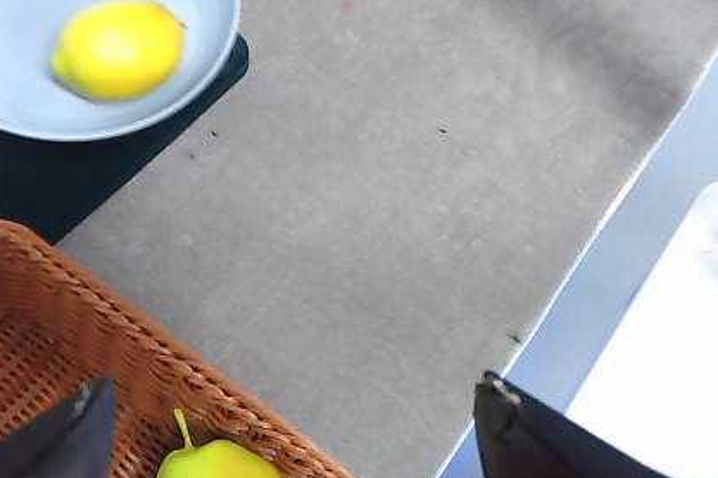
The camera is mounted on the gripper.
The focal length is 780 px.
To drag the lemon toward the centre of the photo, which way should it be pulled, left or right?
Answer:
right
To slide the lemon away from the centre of the photo, which side of it should I push, right or left?
Answer:
right
